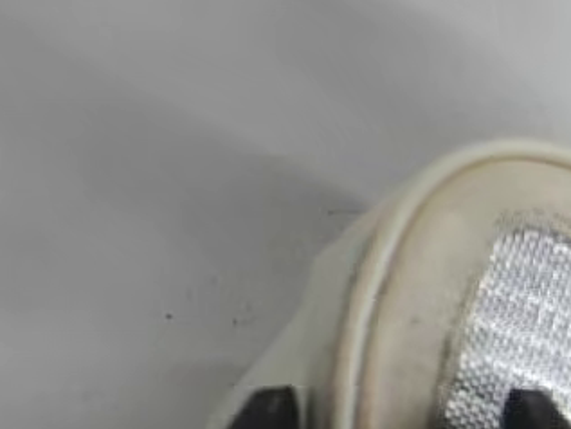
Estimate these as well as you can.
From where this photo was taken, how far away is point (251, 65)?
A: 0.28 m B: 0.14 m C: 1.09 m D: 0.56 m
A
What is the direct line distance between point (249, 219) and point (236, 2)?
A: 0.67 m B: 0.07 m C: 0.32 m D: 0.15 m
B
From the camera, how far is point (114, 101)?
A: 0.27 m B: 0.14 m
A
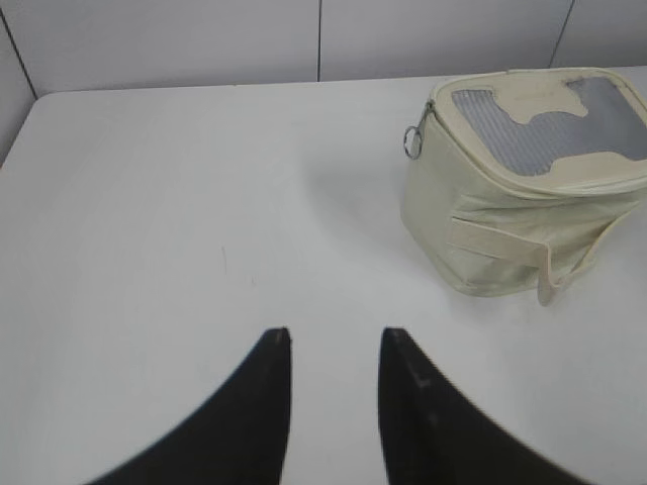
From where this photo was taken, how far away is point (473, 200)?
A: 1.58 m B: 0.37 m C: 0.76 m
B
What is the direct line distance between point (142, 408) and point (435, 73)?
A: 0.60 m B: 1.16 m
A
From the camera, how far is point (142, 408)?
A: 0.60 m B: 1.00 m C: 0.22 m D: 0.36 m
D
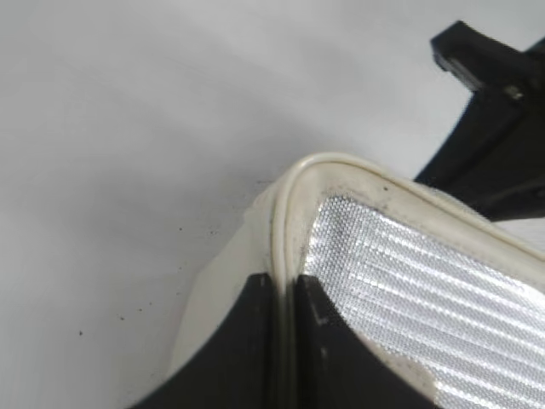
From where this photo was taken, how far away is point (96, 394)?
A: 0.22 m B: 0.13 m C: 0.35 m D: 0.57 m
A
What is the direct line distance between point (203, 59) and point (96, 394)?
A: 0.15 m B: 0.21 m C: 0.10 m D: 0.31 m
B
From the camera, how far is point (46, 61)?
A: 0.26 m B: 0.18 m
A
